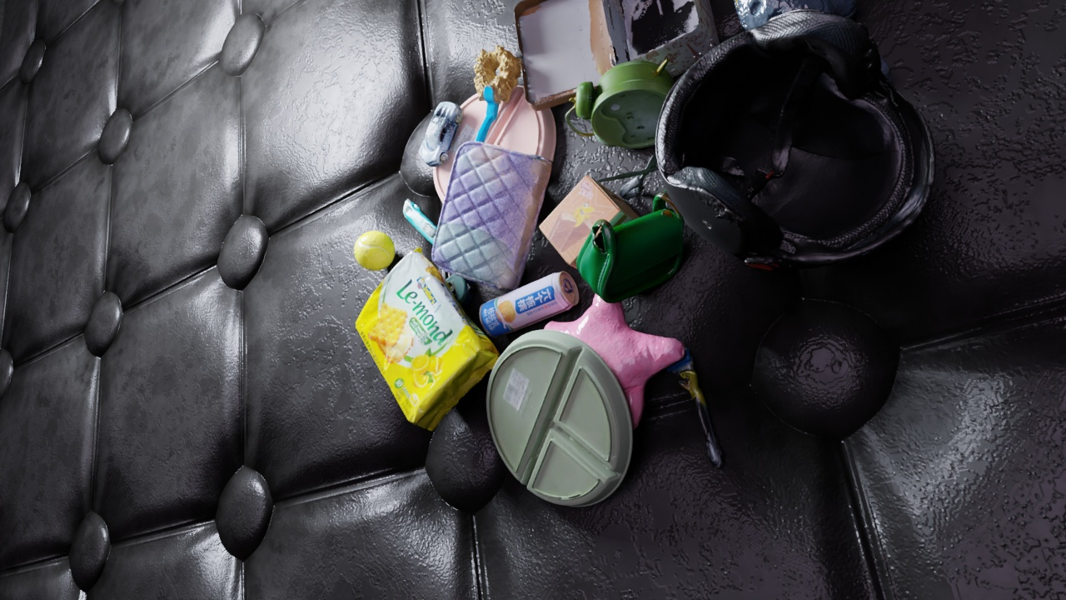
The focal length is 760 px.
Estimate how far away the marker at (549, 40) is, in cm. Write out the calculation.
Edge pixels: (518, 38), (589, 38)
Real size across the line of sight ≈ 10.8 cm
Apparent size = 589 - 518 = 71 px
Depth = focal length · real size / apparent size = 760 · 10.8 / 71 = 115.6 cm
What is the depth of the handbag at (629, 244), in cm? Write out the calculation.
Edge pixels: (576, 267), (683, 221)
Real size across the line of sight ≈ 14.2 cm
Apparent size = √((683 - 576)² + (267 - 221)²) = 116 px
Depth = focal length · real size / apparent size = 760 · 14.2 / 116 = 93.0 cm
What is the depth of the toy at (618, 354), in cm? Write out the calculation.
Edge pixels: (545, 324), (637, 425)
Real size across the line of sight ≈ 17.2 cm
Apparent size = √((637 - 545)² + (425 - 324)²) = 137 px
Depth = focal length · real size / apparent size = 760 · 17.2 / 137 = 95.4 cm
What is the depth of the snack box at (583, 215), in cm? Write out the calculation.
Edge pixels: (554, 248), (618, 196)
Real size across the line of sight ≈ 10.7 cm
Apparent size = √((618 - 554)² + (248 - 196)²) = 82 px
Depth = focal length · real size / apparent size = 760 · 10.7 / 82 = 99.2 cm
